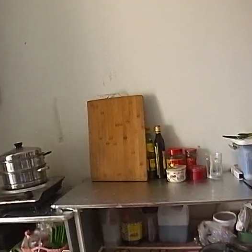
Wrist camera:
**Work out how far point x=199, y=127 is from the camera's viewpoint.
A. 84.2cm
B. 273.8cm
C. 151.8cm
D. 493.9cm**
C.

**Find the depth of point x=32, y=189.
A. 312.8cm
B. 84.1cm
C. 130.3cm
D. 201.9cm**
C.

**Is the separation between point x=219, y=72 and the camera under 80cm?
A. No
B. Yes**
A.

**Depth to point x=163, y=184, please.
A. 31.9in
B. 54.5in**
B.

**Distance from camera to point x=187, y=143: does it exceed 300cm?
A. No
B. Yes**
A.

